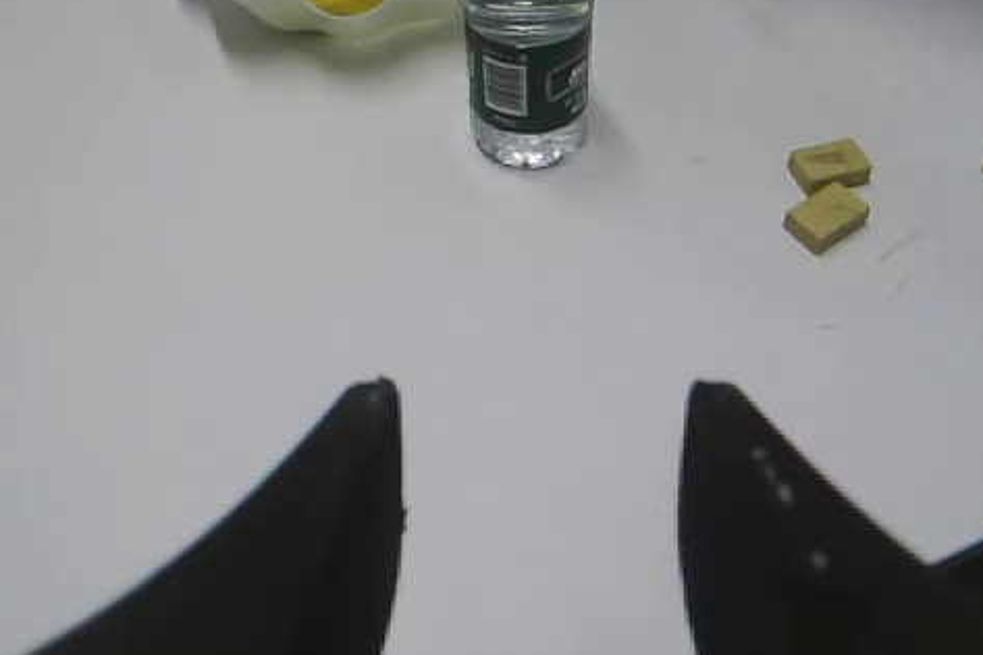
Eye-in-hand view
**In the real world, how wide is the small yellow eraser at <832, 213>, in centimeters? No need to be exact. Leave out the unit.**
2

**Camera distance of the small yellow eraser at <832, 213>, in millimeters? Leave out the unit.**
457

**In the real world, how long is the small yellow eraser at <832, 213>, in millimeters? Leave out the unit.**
34

